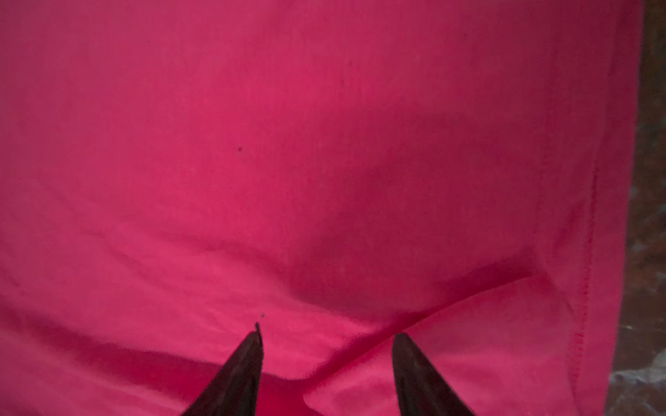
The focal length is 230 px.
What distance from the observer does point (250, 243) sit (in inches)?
4.77

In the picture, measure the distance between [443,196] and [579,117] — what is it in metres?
0.063

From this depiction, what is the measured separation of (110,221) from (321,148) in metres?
0.122

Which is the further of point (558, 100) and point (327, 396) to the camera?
point (327, 396)

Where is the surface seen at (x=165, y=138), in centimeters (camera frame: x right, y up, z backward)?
(-8.1, 3.4, -11.9)

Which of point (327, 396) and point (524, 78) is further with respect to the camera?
point (327, 396)

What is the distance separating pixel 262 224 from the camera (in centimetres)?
12.0

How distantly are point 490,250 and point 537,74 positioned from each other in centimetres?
7.5

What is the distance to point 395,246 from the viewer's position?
0.115 metres

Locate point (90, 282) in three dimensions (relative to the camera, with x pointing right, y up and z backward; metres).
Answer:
(-0.135, -0.039, -0.134)

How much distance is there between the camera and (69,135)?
0.125m

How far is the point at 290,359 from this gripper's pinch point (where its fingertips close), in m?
0.046

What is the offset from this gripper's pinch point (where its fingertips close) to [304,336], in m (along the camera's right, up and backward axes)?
(-0.010, -0.013, -0.031)

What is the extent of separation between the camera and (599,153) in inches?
4.00

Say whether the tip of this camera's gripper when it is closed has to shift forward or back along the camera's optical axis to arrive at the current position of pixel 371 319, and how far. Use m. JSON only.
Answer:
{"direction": "forward", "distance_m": 0.026}

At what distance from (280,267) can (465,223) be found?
0.306 ft

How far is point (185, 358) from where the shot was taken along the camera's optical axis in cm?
13.3

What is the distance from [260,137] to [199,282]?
8.0 cm

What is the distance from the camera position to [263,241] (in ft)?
0.396

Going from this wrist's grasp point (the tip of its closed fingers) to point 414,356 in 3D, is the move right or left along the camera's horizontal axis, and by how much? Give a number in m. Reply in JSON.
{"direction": "right", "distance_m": 0.030}

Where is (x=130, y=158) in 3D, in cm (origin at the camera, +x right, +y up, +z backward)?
(-10.2, 2.5, -12.3)

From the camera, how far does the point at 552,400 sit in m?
0.113

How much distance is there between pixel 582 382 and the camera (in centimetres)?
11.1

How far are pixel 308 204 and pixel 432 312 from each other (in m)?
0.080
